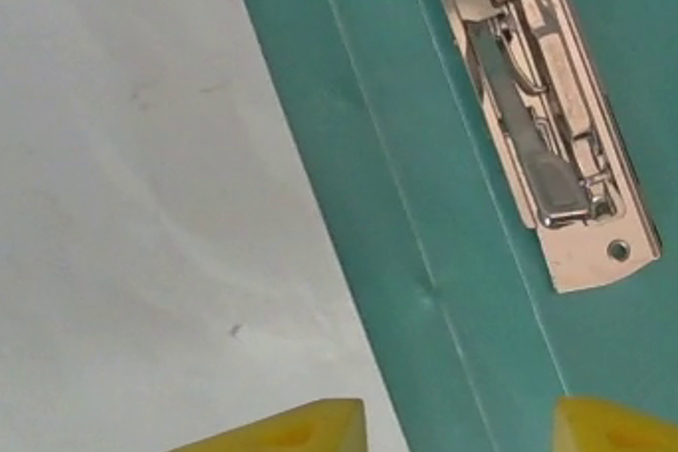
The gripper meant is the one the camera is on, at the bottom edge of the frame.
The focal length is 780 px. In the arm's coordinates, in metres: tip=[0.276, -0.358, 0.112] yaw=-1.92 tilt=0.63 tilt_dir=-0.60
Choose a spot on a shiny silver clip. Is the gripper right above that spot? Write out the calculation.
Shiny silver clip: at (560, 145)
Where the gripper would land: (391, 359)
Gap right in the picture ≈ 0.041 m
Gap up in the picture ≈ 0.051 m
Picture right, in the arm's axes = (cos(yaw), sin(yaw)) = (cos(-1.92), sin(-1.92)) = (-0.342, -0.940)
Picture up, in the arm's axes = (-sin(yaw), cos(yaw)) = (0.940, -0.342)
Move = gap right × picture right + gap up × picture up = 0.041 × (-0.342, -0.940) + 0.051 × (0.940, -0.342) = (0.034, -0.056) m
Goal = tip + move = (0.276, -0.358) + (0.034, -0.056) = (0.310, -0.414) m
Distance to move = √(0.034² + (-0.056)²) = 0.066 m
Lined up (within 0.02 m)? 0.066 ≥ 0.02, so no
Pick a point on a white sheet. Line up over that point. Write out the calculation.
White sheet: at (70, 266)
Where the gripper would land: (391, 359)
Gap right in the picture ≈ -0.071 m
Gap up in the picture ≈ 0.021 m
Picture right, in the arm's axes = (cos(yaw), sin(yaw)) = (cos(-1.92), sin(-1.92)) = (-0.342, -0.940)
Picture up, in the arm's axes = (-sin(yaw), cos(yaw)) = (0.940, -0.342)
Move = gap right × picture right + gap up × picture up = -0.071 × (-0.342, -0.940) + 0.021 × (0.940, -0.342) = (0.044, 0.060) m
Goal = tip + move = (0.276, -0.358) + (0.044, 0.060) = (0.320, -0.298) m
Distance to move = √(0.044² + 0.060²) = 0.074 m
Lined up before the move (within 0.02 m)? 0.074 ≥ 0.02, so no
